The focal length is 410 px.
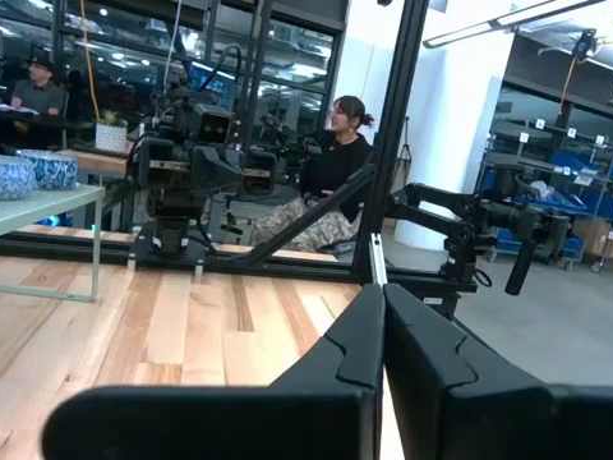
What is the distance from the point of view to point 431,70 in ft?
13.28

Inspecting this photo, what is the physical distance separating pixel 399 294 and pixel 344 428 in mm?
63

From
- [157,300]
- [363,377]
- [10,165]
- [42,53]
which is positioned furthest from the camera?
[42,53]

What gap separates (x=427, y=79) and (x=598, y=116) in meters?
2.35

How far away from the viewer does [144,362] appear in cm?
50.5

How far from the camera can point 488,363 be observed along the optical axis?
6.2 cm

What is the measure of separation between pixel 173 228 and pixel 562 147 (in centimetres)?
513.4

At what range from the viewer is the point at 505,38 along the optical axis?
3742mm

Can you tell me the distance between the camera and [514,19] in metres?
3.47

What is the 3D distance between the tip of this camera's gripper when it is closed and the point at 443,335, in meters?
0.04

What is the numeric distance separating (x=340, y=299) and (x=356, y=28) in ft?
13.67

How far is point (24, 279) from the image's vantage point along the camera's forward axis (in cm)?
68.5

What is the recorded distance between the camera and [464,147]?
154.02 inches

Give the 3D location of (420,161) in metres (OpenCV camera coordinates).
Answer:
(1.167, -0.695, 4.131)

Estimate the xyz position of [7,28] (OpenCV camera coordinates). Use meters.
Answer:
(-2.528, -1.708, 3.764)

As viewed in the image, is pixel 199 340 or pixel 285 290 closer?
pixel 199 340

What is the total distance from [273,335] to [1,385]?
312 millimetres

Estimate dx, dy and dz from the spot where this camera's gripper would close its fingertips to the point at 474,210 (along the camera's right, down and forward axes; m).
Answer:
(0.334, -0.062, 0.737)

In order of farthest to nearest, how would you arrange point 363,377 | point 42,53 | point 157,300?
point 42,53 → point 157,300 → point 363,377

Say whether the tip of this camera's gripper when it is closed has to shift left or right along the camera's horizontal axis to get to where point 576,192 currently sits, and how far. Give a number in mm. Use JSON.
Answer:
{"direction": "right", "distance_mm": 3159}

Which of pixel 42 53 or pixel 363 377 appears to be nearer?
pixel 363 377

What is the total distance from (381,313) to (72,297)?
0.67 m

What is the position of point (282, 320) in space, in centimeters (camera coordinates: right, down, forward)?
(-3.7, 14.6, 67.8)

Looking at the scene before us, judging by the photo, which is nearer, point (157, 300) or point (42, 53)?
point (157, 300)

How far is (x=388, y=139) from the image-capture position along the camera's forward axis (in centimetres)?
75.4

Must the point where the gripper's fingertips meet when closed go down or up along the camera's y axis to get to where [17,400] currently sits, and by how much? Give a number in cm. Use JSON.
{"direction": "down", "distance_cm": 14.1}

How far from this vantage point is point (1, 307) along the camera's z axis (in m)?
0.59
